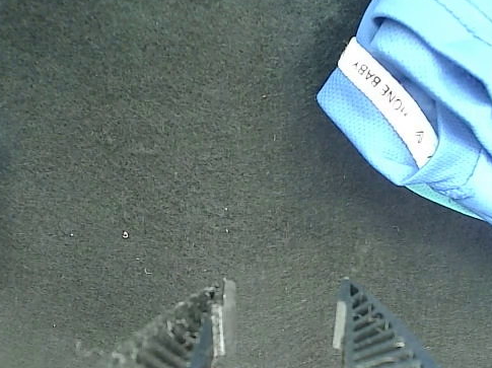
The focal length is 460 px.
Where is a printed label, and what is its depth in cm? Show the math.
Pixel: (401, 111)
Endpoints: (347, 48), (432, 153)
Span in the image = sqrt((432 - 347)**2 + (153 - 48)**2) = 135 px
Real span ~ 4.9 cm
Distance from the camera = focal length * real span / span in the image = 460 * 4.9 / 135 = 16.7 cm
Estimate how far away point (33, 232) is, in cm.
23.7
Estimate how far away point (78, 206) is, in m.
0.229
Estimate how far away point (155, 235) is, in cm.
23.4
